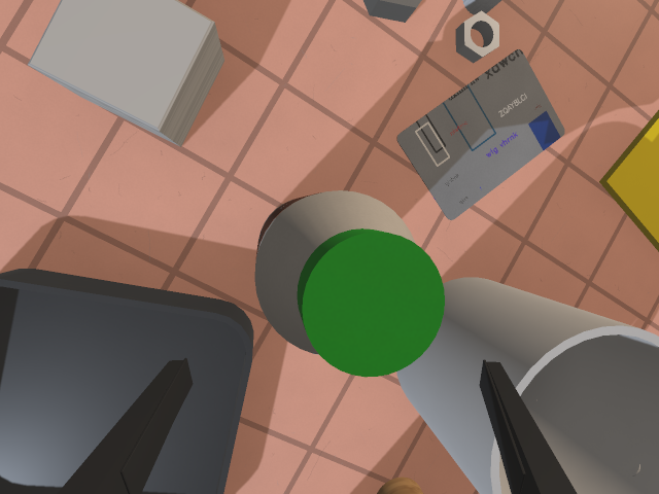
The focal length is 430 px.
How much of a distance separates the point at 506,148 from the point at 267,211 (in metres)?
0.132

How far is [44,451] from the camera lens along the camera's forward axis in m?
0.205

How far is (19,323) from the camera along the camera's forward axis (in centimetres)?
19.9

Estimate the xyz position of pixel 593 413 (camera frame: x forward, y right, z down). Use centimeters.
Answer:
(18.8, 12.2, 7.7)

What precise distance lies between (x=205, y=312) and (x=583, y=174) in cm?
21.6

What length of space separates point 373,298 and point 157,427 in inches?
2.64

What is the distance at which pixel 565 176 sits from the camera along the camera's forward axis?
9.24 inches

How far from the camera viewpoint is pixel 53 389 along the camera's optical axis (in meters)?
0.203

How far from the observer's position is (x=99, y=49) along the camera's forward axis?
0.510 ft

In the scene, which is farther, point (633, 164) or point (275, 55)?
point (633, 164)

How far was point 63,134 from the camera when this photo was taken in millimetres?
197

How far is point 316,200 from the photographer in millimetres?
120

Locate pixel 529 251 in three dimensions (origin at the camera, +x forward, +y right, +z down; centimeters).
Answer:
(23.6, 11.4, 0.3)

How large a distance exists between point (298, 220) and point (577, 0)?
8.80 inches

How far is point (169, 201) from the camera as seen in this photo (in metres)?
0.206
